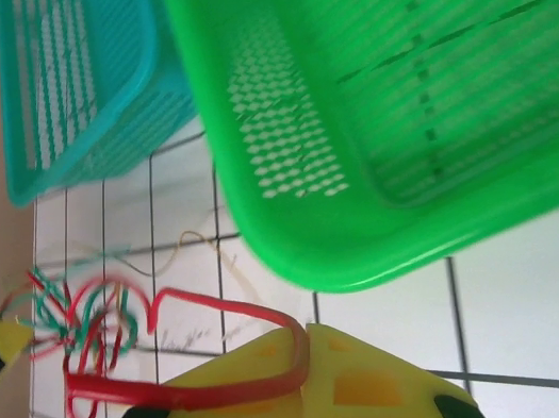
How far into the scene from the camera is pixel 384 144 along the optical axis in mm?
272

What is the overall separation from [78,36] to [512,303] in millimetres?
557

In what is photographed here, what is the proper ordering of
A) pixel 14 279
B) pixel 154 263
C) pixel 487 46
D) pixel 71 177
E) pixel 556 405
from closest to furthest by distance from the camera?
pixel 556 405 < pixel 487 46 < pixel 71 177 < pixel 154 263 < pixel 14 279

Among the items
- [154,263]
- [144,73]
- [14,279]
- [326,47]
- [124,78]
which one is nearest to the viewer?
[144,73]

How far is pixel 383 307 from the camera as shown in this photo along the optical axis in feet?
0.89

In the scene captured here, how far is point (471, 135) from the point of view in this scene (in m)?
0.24

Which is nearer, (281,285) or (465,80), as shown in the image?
(465,80)

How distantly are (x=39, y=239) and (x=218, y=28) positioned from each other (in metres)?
0.50

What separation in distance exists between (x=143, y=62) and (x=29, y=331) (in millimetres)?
224

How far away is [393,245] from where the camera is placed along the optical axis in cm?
16.8

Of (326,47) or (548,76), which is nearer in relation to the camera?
(548,76)

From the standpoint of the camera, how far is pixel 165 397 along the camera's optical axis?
0.213ft

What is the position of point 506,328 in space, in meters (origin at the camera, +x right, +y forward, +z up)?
(0.123, 0.224, -0.064)

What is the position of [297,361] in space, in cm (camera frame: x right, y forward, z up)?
(0.3, 7.5, -2.7)

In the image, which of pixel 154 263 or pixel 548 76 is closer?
pixel 548 76

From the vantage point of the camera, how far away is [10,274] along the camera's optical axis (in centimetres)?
67.0

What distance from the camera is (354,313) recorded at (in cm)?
28.4

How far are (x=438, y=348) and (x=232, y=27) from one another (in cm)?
24.3

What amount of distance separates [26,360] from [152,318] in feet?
1.09

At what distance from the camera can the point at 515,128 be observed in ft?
0.73

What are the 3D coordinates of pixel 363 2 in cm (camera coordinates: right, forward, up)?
(5.9, 28.8, 14.5)

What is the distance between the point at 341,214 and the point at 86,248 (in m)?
0.40

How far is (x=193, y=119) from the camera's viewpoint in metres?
0.41
